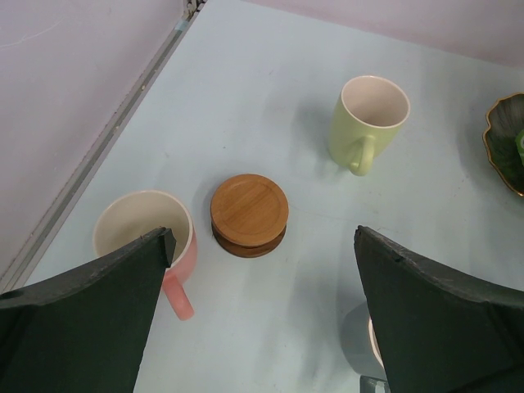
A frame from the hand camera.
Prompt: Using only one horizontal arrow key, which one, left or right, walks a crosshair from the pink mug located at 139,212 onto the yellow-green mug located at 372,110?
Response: right

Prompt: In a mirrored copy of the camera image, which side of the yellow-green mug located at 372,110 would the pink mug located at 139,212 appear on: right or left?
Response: right

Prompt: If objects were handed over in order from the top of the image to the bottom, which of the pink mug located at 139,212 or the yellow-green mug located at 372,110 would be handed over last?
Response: the pink mug

